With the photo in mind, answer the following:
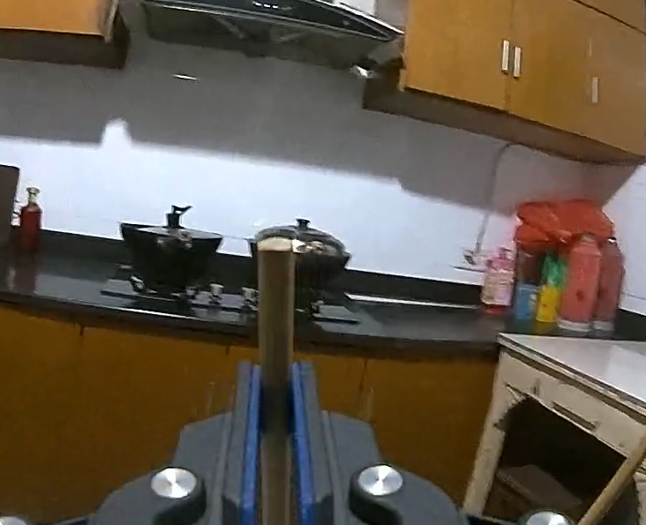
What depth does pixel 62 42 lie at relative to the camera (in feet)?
4.72

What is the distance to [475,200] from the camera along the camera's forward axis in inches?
82.86

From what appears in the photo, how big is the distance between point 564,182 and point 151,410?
6.220 feet

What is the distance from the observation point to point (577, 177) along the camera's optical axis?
7.300 feet

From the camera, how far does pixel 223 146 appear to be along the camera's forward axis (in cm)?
185.2

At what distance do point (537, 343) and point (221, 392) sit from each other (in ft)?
2.86

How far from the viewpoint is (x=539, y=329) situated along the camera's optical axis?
179.5 centimetres

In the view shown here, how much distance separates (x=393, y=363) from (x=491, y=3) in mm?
1229

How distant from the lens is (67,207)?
1738mm

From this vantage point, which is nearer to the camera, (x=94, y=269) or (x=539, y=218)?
(x=94, y=269)

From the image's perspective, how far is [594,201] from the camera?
2.21 meters

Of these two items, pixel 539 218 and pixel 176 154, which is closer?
pixel 176 154

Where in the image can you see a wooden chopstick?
[275, 464]

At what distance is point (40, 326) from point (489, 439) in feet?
4.21

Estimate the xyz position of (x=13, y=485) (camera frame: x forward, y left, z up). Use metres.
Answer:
(1.268, 0.865, -0.650)

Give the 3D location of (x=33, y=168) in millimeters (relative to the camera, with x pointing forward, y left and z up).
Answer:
(1694, 1012, 327)

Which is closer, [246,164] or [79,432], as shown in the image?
[79,432]

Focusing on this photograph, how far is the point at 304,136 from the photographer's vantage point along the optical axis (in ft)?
6.29
